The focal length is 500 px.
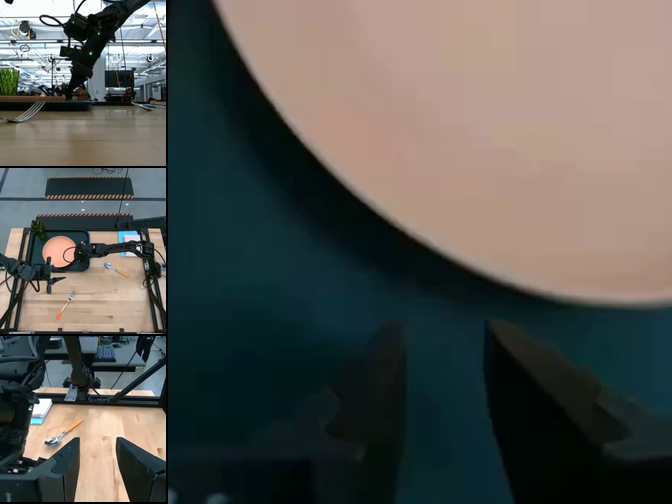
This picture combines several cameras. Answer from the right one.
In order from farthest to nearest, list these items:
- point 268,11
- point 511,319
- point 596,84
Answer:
point 596,84
point 511,319
point 268,11

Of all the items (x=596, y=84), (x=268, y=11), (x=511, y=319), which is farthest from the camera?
(x=596, y=84)

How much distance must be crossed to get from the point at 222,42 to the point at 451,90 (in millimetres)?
73

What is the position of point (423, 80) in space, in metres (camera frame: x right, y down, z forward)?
(0.001, -0.056, 0.163)

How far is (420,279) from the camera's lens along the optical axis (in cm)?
15.4

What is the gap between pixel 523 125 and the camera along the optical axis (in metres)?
0.171

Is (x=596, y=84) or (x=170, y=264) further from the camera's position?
(x=596, y=84)

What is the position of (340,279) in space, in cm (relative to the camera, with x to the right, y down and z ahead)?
(-2.4, 0.8, 14.7)

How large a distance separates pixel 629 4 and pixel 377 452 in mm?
196

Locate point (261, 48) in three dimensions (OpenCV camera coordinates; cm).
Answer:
(-4.0, -5.1, 12.1)

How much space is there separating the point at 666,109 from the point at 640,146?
0.065ft

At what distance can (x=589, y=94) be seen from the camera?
0.181m

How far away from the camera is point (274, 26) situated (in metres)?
0.130

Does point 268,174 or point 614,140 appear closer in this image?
point 268,174

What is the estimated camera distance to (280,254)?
0.142 m

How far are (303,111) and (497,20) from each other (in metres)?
0.090

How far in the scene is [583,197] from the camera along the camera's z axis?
0.561 feet

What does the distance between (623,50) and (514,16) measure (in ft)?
0.146

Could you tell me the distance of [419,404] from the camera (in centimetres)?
14.8

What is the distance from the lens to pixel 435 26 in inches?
6.60

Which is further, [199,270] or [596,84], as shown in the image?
[596,84]

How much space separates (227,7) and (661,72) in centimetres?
15.6

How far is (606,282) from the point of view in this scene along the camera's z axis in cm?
14.1
